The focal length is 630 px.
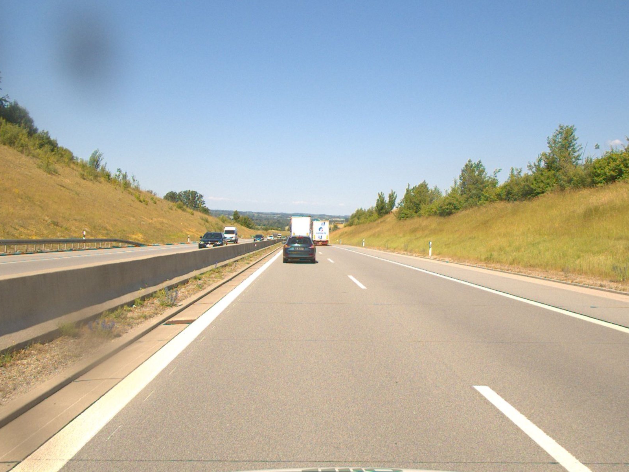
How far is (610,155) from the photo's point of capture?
135ft

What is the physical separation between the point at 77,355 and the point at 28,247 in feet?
113

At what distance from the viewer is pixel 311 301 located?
1473cm

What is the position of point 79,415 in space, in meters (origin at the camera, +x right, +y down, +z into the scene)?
(-2.04, 1.48, 5.52)

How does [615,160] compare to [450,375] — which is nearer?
[450,375]

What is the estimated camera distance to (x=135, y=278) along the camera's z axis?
43.6ft

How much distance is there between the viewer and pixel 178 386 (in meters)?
6.51

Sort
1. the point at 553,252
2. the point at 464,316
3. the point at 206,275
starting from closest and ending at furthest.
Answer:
the point at 464,316 → the point at 206,275 → the point at 553,252

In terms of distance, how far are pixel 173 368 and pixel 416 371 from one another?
276 centimetres

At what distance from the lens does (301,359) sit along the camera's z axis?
25.9 ft

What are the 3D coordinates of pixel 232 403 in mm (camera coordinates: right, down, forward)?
(-733, 1423, 5683)

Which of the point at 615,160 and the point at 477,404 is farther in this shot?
the point at 615,160

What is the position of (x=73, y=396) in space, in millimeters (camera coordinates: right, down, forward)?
(-2321, 1473, 6130)

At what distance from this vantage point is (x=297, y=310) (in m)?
12.9

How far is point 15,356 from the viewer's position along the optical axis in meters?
7.29

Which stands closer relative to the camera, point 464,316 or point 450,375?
point 450,375

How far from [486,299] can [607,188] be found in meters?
27.0

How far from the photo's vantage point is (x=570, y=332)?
10.3m

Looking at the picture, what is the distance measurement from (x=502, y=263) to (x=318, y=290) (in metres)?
18.9

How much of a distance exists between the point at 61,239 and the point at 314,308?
138 feet

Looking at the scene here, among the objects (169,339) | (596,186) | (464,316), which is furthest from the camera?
(596,186)

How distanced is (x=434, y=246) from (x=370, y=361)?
161 feet

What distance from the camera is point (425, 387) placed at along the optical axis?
21.2 feet
